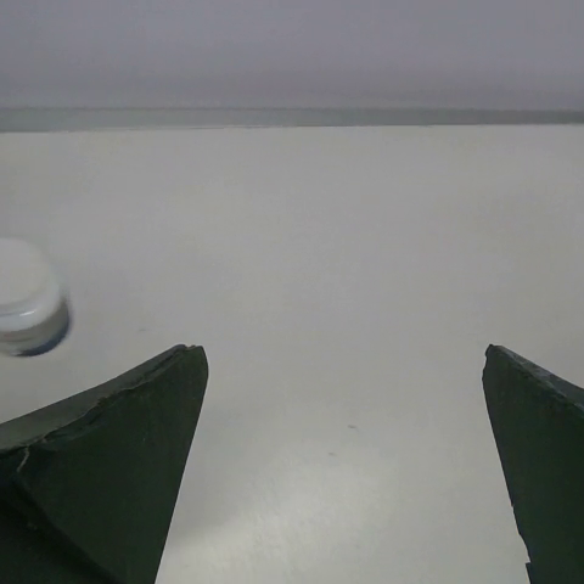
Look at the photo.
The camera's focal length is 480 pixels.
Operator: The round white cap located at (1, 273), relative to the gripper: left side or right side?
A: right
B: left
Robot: B: left
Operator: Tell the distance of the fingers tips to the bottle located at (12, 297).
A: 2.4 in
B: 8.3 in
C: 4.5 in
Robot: B: 8.3 in
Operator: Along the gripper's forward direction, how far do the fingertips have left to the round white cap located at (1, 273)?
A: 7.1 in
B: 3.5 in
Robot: B: 3.5 in
